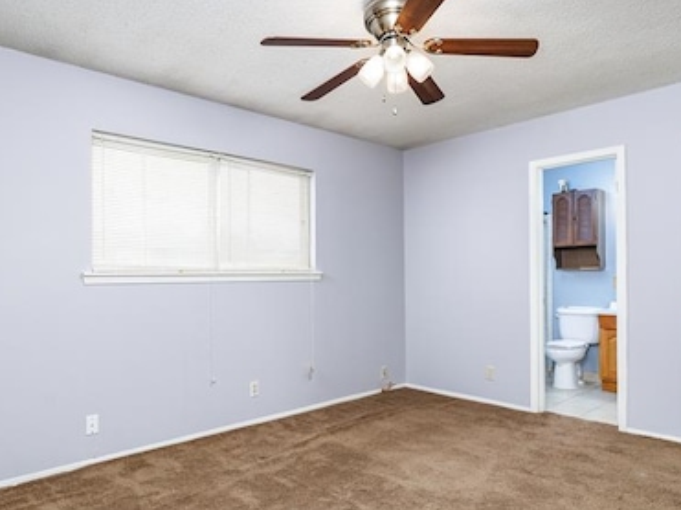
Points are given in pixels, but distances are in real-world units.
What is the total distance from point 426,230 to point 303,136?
5.11 ft

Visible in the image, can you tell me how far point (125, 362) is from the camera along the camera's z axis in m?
3.44

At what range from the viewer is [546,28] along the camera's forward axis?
282 cm

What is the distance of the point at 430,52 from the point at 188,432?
9.65ft

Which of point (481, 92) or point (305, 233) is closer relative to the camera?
point (481, 92)

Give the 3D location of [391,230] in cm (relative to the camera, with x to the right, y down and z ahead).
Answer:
(53, -24, 535)

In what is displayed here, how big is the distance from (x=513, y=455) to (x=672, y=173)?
2.24 m

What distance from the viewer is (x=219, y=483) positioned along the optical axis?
9.62 ft

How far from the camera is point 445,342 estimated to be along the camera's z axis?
5074 millimetres

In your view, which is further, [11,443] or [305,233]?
[305,233]

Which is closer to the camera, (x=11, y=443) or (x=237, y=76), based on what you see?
(x=11, y=443)

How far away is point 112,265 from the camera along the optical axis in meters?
3.49

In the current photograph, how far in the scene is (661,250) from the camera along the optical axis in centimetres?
366

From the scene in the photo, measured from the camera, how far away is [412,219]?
540 cm

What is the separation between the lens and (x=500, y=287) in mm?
4640

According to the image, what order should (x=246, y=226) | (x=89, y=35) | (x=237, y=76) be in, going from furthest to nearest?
(x=246, y=226), (x=237, y=76), (x=89, y=35)

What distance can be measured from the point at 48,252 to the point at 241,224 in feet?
4.70

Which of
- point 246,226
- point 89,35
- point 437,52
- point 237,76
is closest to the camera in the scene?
point 437,52

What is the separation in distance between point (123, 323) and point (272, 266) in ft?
4.31

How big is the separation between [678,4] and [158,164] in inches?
127

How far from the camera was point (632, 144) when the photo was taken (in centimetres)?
385

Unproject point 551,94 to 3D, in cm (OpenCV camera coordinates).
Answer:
(154, -116, 383)

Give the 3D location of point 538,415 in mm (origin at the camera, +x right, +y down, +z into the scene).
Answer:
(1647, 1336, 4278)
